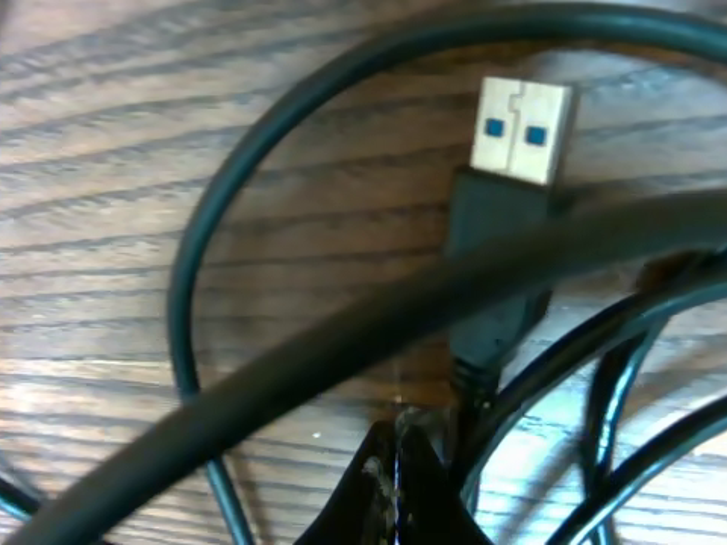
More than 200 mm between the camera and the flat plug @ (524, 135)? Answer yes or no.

No

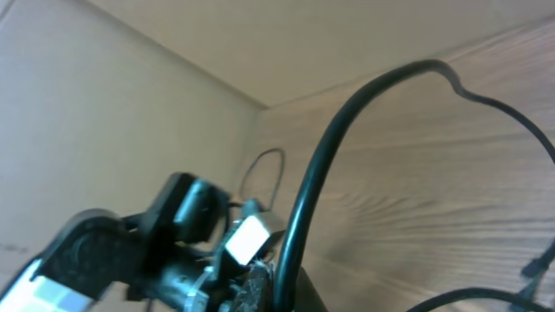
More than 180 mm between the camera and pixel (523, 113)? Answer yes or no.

Yes

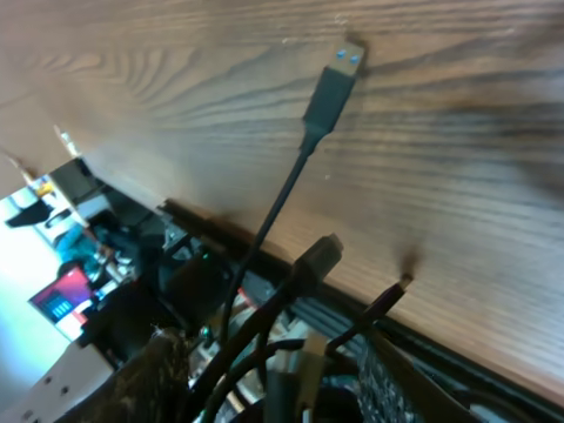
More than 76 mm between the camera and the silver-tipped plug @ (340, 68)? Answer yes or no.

Yes

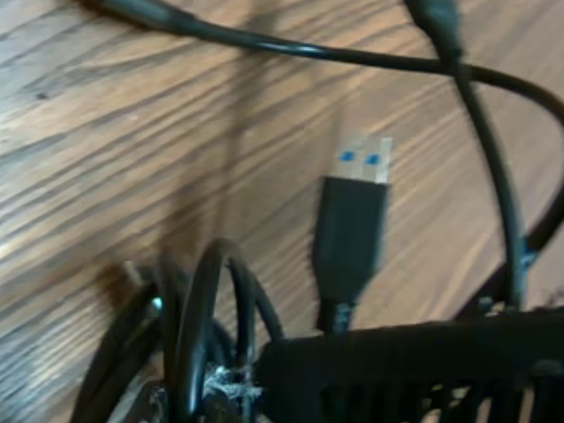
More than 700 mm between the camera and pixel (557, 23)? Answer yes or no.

No

